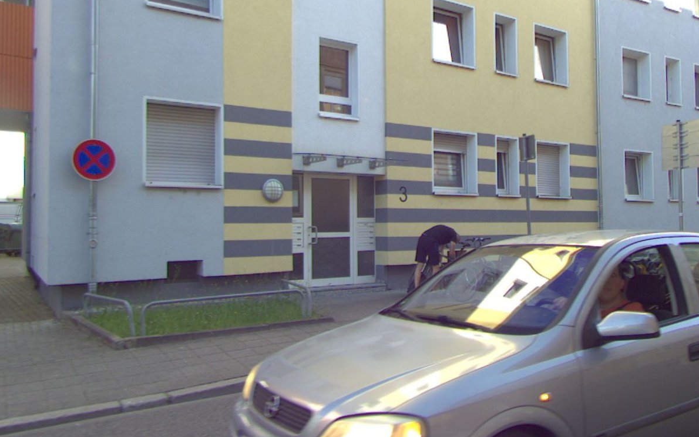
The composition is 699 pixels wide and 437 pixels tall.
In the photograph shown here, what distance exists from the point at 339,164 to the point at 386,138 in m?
1.22

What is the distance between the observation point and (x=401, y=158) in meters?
11.8

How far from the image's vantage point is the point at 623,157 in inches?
661

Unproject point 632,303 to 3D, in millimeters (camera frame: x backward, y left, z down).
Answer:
(-4080, -2046, 588)

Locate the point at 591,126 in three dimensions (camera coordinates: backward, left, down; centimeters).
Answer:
(-1504, -647, -236)

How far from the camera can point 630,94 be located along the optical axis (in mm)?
15802

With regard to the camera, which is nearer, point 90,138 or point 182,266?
point 90,138

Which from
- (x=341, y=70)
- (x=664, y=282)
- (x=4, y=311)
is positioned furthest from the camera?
(x=341, y=70)

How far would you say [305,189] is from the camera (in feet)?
36.6

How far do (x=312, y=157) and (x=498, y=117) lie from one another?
5031 mm

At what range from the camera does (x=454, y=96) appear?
495 inches

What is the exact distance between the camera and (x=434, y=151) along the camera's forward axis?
12940mm

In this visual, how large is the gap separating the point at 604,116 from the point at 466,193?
5.42m

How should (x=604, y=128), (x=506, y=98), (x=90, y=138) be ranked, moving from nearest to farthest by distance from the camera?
(x=90, y=138)
(x=506, y=98)
(x=604, y=128)

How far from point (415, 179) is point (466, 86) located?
2.50m

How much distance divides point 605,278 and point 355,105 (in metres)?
8.41

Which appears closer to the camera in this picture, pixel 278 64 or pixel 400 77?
pixel 278 64

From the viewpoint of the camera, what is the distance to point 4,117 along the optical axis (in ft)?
45.5

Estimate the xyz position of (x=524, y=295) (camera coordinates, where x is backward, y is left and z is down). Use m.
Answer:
(-3.93, -1.21, 0.51)

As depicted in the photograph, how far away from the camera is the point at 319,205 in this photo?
13.8 meters

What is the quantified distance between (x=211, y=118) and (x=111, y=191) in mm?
2056

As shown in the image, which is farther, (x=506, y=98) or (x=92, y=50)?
(x=506, y=98)

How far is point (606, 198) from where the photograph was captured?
50.1ft
